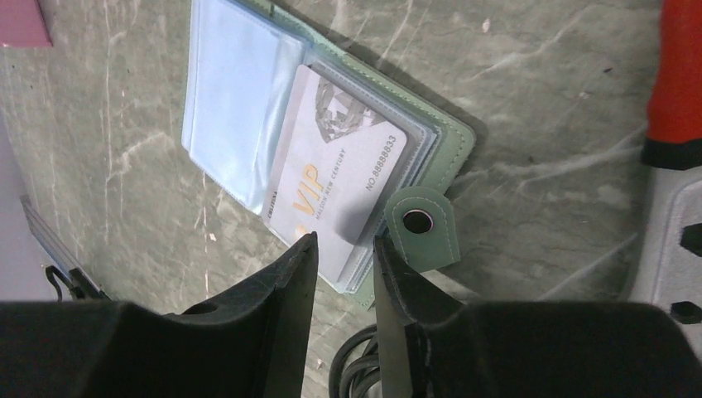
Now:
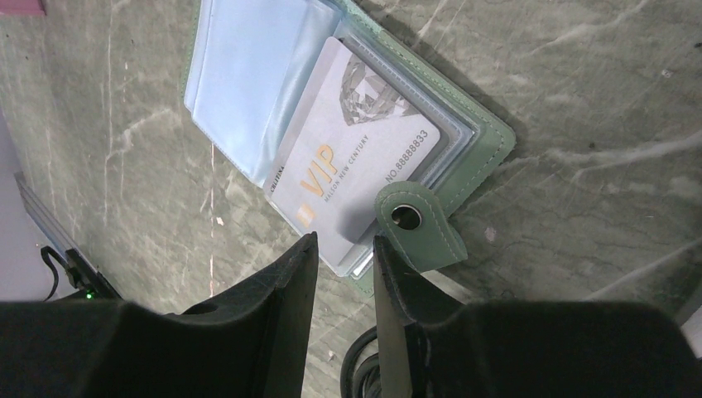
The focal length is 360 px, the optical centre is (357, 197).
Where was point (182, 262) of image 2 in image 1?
[179, 278]
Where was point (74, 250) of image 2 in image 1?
[77, 270]
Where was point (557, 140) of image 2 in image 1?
[501, 155]
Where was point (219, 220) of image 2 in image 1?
[212, 236]
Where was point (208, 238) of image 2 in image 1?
[202, 254]
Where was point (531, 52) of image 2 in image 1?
[473, 77]
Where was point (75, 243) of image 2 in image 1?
[79, 262]
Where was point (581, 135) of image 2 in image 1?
[521, 150]
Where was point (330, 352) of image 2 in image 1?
[319, 360]
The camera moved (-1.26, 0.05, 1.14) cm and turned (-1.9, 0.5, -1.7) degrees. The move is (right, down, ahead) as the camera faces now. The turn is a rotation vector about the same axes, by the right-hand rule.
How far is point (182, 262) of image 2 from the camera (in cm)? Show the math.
Match in image 1: (179, 278)
Lens distortion: small
With the camera's turn undone = (179, 278) rotated by (1.9, -0.5, 1.7) degrees = (174, 261)
Parallax in x = 174 - 182 = -8 px, too small to triangulate
Estimated depth ~ 30.0 cm
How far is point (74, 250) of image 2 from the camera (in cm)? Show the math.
Match in image 1: (77, 270)
Lens distortion: small
With the camera's turn undone = (77, 270) rotated by (1.9, -0.5, 1.7) degrees = (72, 250)
Parallax in x = 72 - 74 = -2 px, too small to triangulate
Estimated depth ~ 51.9 cm
